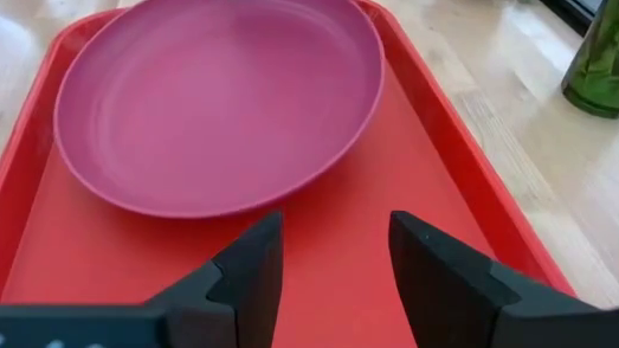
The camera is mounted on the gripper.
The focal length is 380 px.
### Checking: how far is the spot at x=569, y=247 from the spot at x=78, y=36? Answer in cm. Round it.
47

### the depth at the wooden table at x=533, y=171? Answer in cm. Round it.
31

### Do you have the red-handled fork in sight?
no

### At which pixel can you see the red tray, and how far away, in cm?
x=420, y=201, 29 cm

